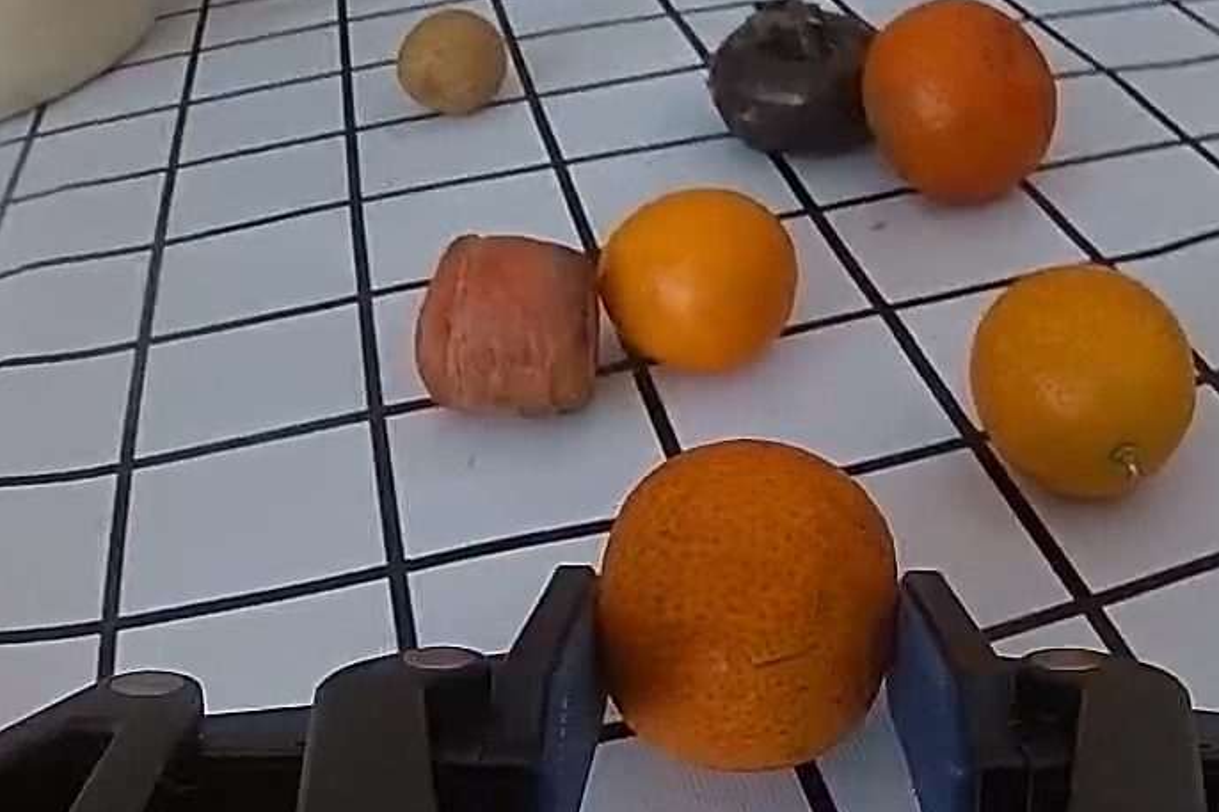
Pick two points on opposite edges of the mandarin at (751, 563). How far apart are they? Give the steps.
True size ≈ 3.7 cm
Edge pixels: (724, 771), (768, 442)
Apparent size = √((768 − 724)² + (771 − 442)²) = 332 px
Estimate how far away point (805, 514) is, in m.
0.141
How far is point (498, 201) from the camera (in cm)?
29.7
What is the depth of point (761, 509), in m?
0.141
